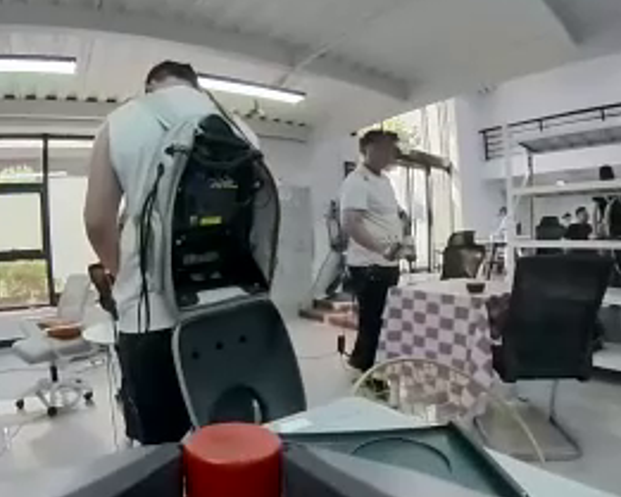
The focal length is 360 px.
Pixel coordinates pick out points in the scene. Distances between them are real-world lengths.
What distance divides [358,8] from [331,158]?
10.018 ft

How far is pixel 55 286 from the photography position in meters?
4.10

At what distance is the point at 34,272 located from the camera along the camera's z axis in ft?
12.90

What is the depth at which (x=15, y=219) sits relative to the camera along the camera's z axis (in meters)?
3.76

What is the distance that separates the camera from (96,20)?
225.9cm

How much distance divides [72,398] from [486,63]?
5086 mm

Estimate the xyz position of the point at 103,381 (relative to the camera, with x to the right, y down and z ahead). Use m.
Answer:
(-1.800, 1.177, 2.698)

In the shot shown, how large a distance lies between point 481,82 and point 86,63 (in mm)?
4121

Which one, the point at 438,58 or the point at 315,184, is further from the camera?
the point at 315,184

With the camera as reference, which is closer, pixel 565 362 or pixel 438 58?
pixel 565 362

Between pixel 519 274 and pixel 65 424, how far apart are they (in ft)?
9.51

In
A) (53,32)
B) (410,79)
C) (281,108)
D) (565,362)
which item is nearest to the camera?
(565,362)

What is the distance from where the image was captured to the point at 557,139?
9.547 ft

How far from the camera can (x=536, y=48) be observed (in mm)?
3180

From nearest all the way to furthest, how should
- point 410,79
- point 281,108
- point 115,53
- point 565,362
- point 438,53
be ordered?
point 565,362 < point 115,53 < point 438,53 < point 410,79 < point 281,108

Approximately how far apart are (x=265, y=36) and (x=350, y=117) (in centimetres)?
220.1

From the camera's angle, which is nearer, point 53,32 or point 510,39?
point 53,32

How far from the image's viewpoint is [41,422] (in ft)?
6.38

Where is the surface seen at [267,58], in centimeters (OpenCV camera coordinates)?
(-34.8, -179.1, 320.7)

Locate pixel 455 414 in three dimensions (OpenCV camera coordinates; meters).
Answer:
(0.812, 0.875, 1.824)

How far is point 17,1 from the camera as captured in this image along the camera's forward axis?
1.86 m

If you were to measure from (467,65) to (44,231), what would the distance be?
5.55 metres

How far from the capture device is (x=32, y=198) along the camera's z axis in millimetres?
3888
